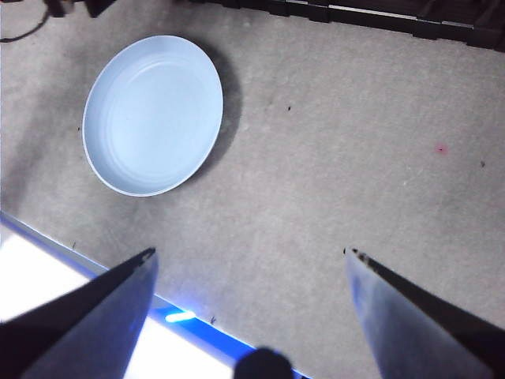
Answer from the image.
Centering the tool tip on the blue plate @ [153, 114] calls for a sideways translation of 13.3 centimetres to the left.
For the fingertips to be even with the blue plate, the arm must advance 34.1 centimetres.
